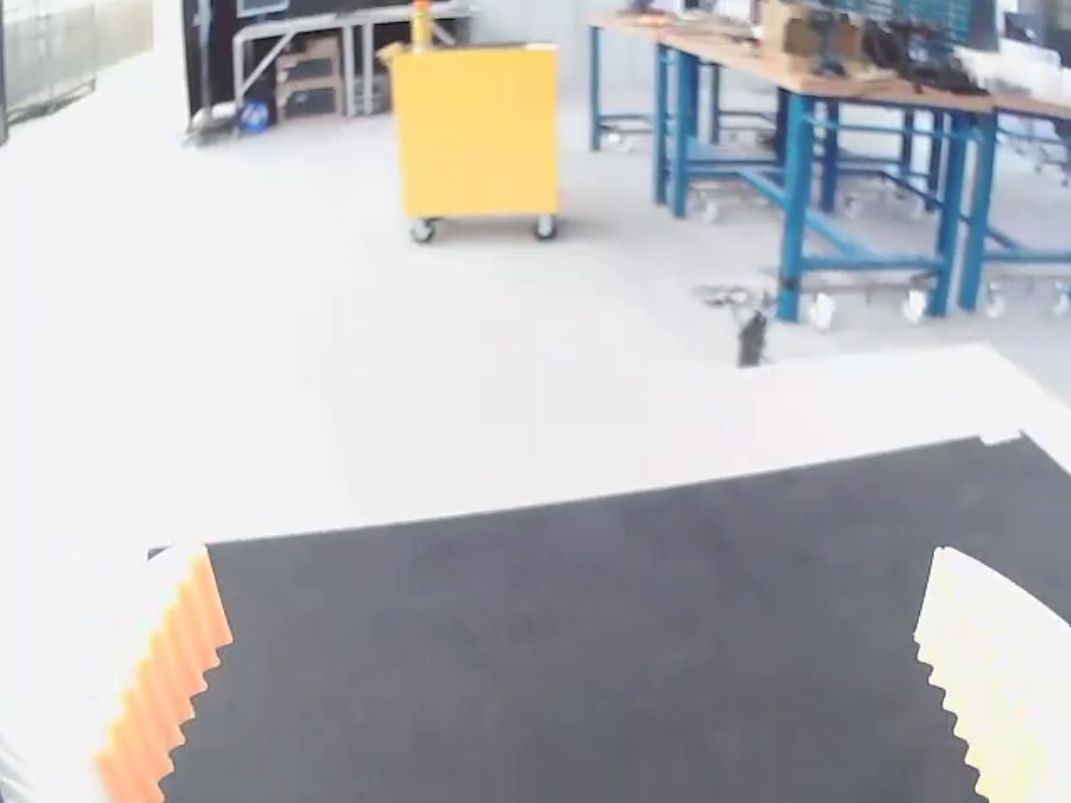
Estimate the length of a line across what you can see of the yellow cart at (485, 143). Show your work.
Real span ≈ 69.5 cm
Edge pixels: (399, 146), (557, 141)
Span in pixels = sqrt((557 - 399)^2 + (146 - 141)^2) = 158 px
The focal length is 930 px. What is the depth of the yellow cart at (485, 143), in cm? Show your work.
Depth = focal length * real span / span in pixels = 930 * 69.5 / 158 = 409.1 cm
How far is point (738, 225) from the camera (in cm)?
442.6
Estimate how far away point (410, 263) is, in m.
3.890
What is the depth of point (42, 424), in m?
2.635
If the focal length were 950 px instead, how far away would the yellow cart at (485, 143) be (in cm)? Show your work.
Depth = focal length * real span / span in pixels = 950 * 69.5 / 158 = 417.9 cm
